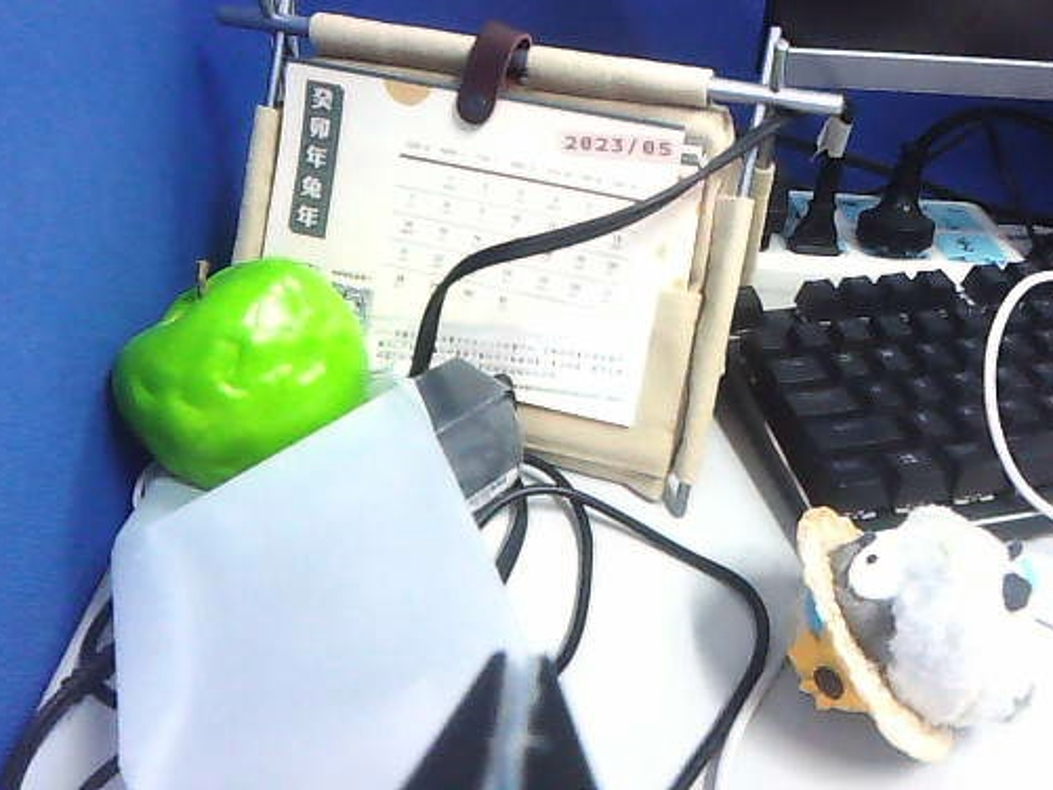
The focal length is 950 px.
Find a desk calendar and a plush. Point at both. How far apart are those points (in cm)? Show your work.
Desk calendar: at (391, 190), depth ≈ 37.0 cm
Plush: at (919, 631), depth ≈ 25.4 cm
Offset across the image ≈ 21.1 cm
Depth offset = 37.0 - 25.4 = 11.6 cm
Total distance = √(offset across the image² + depth offset²) = √(21.1² + 11.6²) = 24.1 cm
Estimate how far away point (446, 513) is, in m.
0.275
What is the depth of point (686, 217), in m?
0.346
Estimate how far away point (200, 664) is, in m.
0.233
